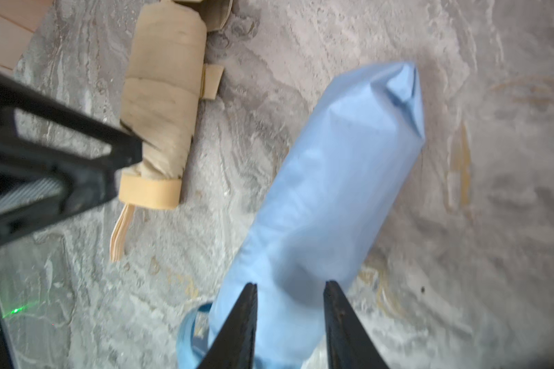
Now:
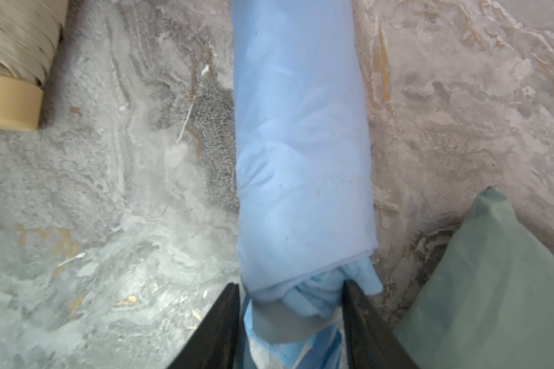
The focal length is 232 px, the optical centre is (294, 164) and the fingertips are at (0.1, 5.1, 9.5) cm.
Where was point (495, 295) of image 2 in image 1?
out of view
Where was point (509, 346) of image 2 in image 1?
out of view
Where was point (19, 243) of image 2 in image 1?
[168, 281]
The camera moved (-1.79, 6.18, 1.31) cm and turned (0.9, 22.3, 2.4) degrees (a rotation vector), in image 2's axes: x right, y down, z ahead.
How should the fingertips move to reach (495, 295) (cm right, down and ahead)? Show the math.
In image 1: out of view, so can't triangulate
Depth by eye ≈ 10.1 cm
Right of the camera ≈ 8.8 cm
Down from the camera ≈ 5.3 cm
Offset = (right, down, depth) − fingertips = (8.8, 5.3, 10.1) − (0.1, 5.1, 9.5) = (8.7, 0.2, 0.6) cm
Between the fingers? no
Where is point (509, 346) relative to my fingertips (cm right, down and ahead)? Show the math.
In image 1: out of view, so can't triangulate
Depth by eye ≈ 9.5 cm
Right of the camera ≈ 8.8 cm
Down from the camera ≈ 7.0 cm
Offset = (right, down, depth) − fingertips = (8.8, 7.0, 9.5) − (0.1, 5.1, 9.5) = (8.7, 1.9, 0.0) cm
Between the fingers? no
